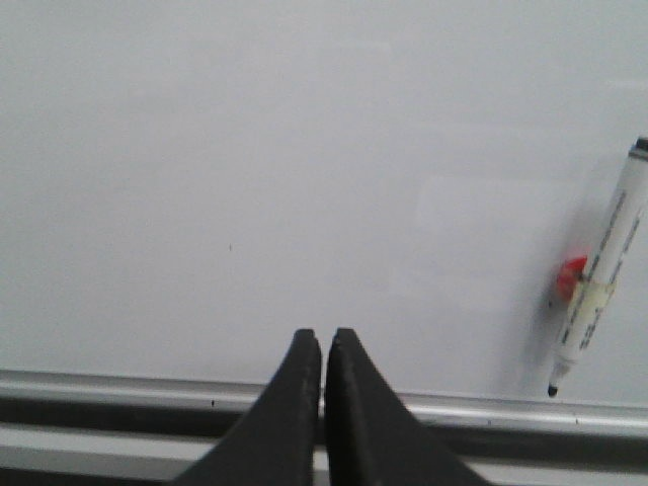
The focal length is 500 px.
**The marker, left of the hand or right of it?**
right

